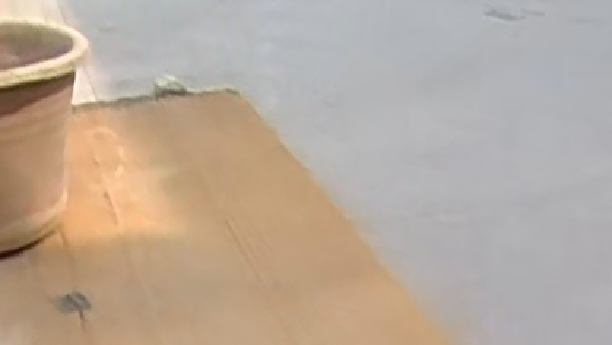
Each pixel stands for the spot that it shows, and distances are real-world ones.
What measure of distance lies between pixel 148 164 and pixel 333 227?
28.9cm

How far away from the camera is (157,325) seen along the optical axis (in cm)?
96.0

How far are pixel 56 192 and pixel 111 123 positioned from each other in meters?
0.306

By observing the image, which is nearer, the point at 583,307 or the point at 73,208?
the point at 583,307

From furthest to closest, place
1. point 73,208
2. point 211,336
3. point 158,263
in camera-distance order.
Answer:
point 73,208, point 158,263, point 211,336

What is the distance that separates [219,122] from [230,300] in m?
0.419

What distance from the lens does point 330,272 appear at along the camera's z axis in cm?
101.8

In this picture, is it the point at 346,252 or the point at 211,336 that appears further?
the point at 346,252

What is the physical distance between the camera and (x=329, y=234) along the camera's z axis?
1.091 m

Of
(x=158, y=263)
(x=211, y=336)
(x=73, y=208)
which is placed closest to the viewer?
(x=211, y=336)

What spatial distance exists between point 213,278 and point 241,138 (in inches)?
13.15

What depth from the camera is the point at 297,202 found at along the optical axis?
115.2 cm

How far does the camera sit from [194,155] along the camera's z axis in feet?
4.254

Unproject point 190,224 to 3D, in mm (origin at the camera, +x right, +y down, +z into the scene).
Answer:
(-129, 58, 1167)

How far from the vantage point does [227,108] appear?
1.375m

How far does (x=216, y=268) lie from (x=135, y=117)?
0.420m

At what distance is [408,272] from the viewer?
1.049m

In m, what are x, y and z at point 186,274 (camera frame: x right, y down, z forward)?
(-0.118, 0.100, 1.029)

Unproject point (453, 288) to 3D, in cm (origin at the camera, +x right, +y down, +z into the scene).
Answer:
(13.9, 11.0, 100.0)

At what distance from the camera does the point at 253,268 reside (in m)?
1.021

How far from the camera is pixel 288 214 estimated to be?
3.689 feet

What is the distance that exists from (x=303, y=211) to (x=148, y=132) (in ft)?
1.016

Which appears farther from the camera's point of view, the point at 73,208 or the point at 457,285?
the point at 73,208
